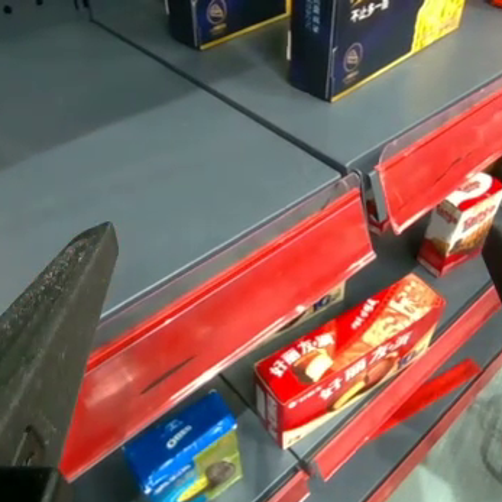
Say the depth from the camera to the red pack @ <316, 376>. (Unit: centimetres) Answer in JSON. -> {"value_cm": 49.0}
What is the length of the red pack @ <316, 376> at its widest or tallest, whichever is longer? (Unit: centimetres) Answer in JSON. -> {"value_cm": 24.4}
